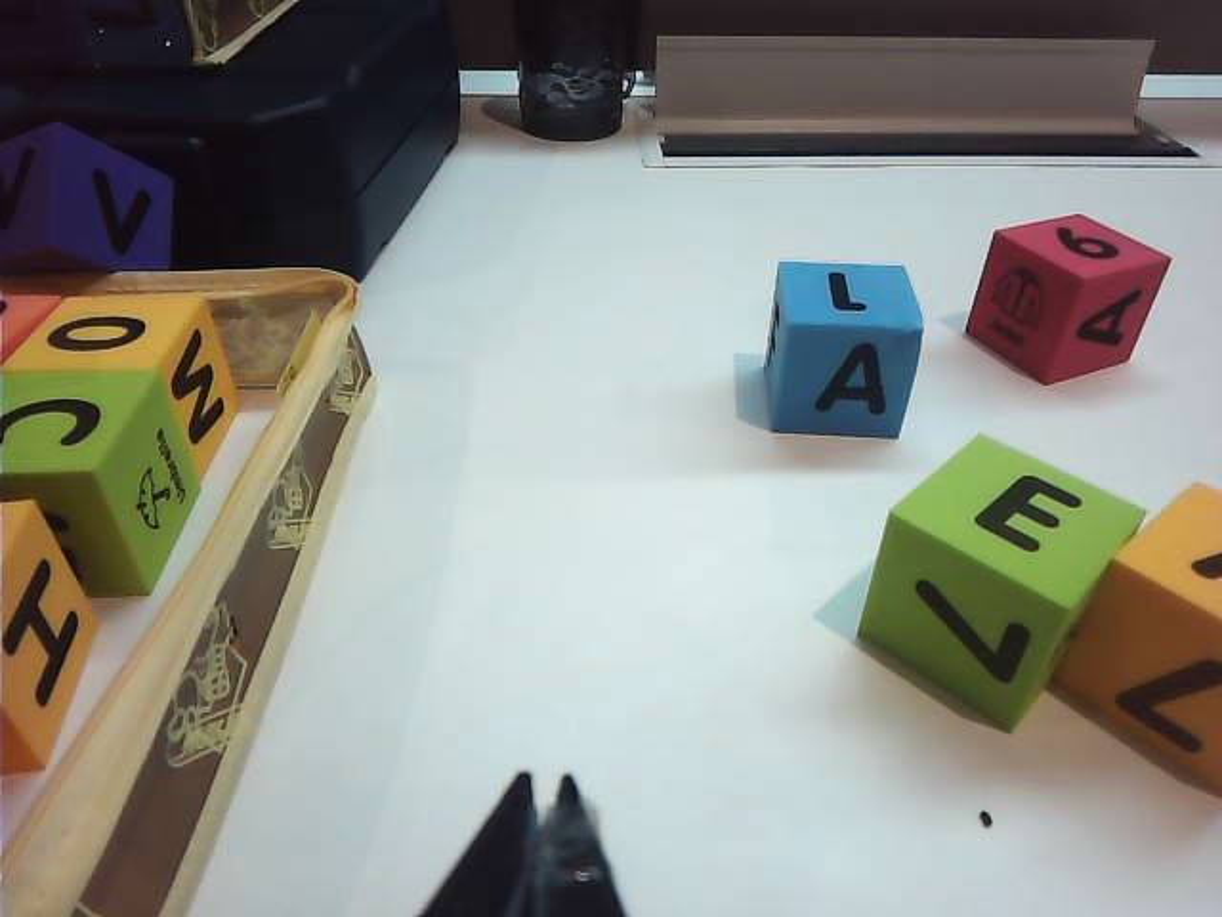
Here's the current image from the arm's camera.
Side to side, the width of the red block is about 7.2 centimeters.
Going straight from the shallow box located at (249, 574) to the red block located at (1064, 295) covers 32.0 centimeters.
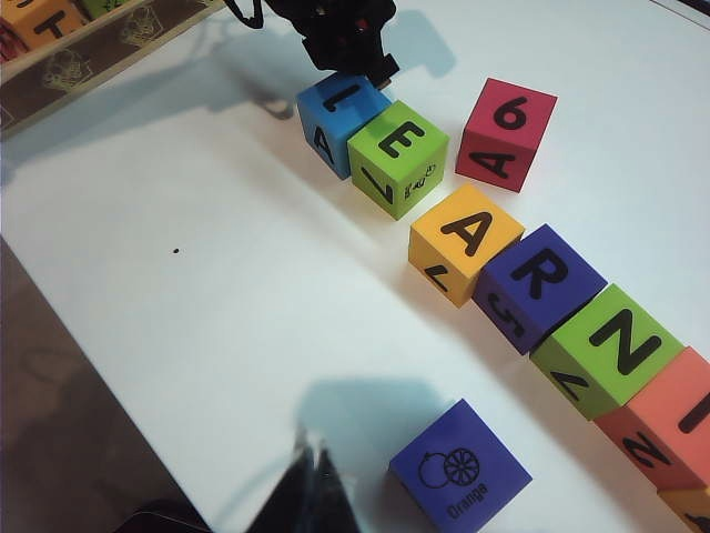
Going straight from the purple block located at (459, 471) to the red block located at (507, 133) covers 21.7 centimeters.
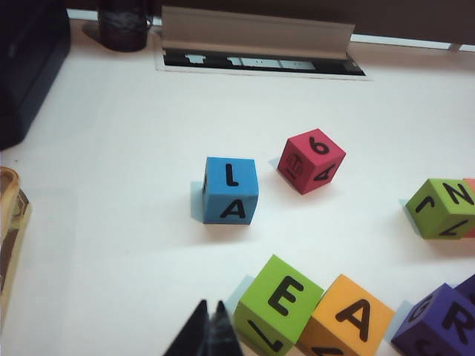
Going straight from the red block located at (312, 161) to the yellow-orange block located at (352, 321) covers 17.3 centimeters.
